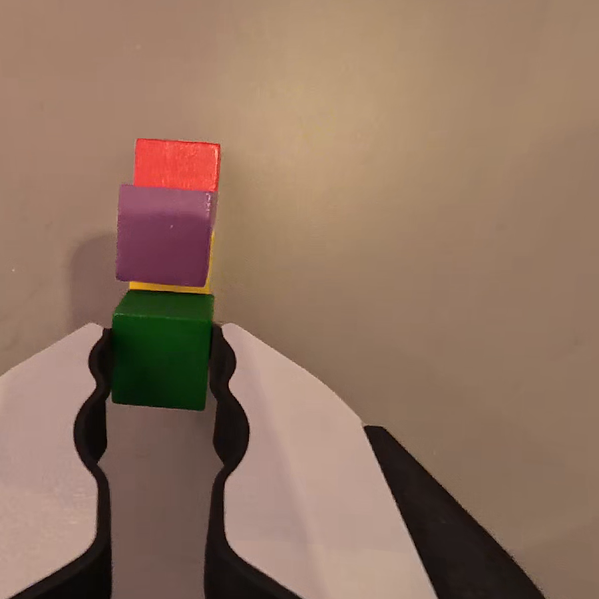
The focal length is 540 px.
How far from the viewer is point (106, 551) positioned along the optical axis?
6.5cm

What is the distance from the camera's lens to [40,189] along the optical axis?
0.180 meters

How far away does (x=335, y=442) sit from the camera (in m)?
0.093

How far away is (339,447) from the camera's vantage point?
0.302 feet

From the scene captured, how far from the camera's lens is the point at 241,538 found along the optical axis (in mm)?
70

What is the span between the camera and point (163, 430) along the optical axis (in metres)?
0.200

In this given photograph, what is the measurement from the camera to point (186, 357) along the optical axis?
13.0 centimetres

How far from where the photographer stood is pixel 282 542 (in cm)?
7.1

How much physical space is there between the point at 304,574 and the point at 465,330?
0.153 metres

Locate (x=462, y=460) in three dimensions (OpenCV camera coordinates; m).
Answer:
(0.058, 0.063, 0.217)

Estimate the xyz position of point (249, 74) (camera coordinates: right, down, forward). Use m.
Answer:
(-0.019, -0.071, 0.185)

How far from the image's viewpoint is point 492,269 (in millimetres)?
206

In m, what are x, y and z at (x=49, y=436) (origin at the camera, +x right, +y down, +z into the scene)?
(-0.042, 0.023, 0.081)
